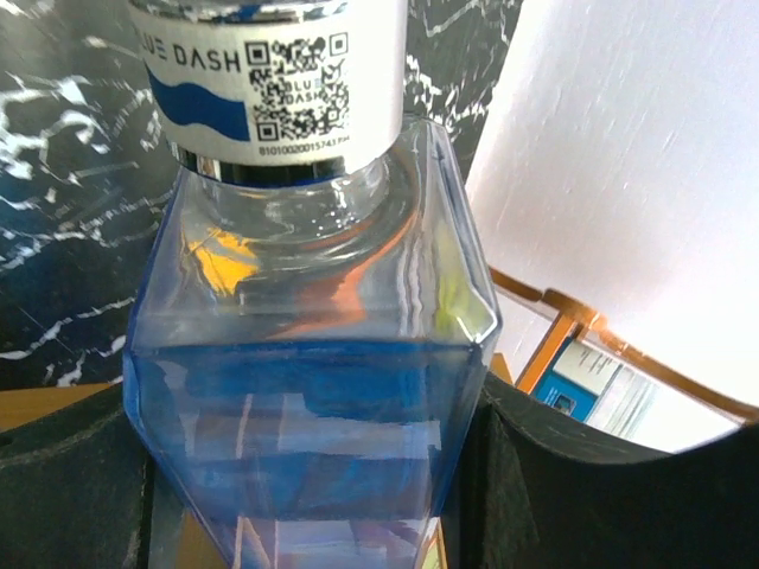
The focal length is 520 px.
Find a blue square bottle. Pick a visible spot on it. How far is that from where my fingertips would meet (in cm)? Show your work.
Where the fingertips would meet: pixel (320, 350), depth ≈ 14.9 cm
Blue square bottle: pixel (316, 317), depth ≈ 7.6 cm
Ahead = object depth − fingertip depth = 7.6 − 14.9 = -7.3 cm
Right of the fingertips ≈ 0.3 cm
Down from the fingertips ≈ -1.4 cm
Total distance = √(ahead² + right² + down²) = √((-7.3)² + 0.3² + (-1.4)²) = 7.4 cm
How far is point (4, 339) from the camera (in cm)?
21.3
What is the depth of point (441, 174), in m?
0.095
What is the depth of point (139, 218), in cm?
23.4
